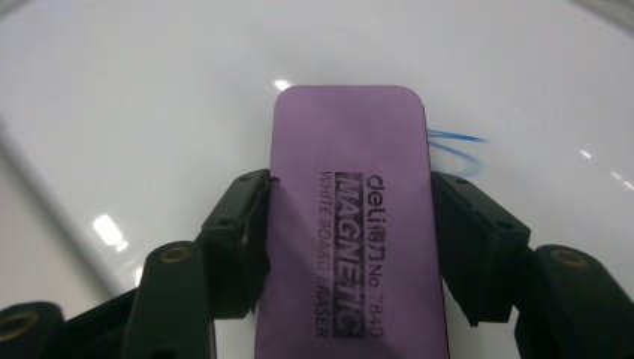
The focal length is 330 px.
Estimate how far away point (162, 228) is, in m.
0.126
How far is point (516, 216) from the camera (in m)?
0.123
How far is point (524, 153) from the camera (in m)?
0.131
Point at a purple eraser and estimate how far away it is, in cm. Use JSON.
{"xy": [350, 301], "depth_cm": 7.9}
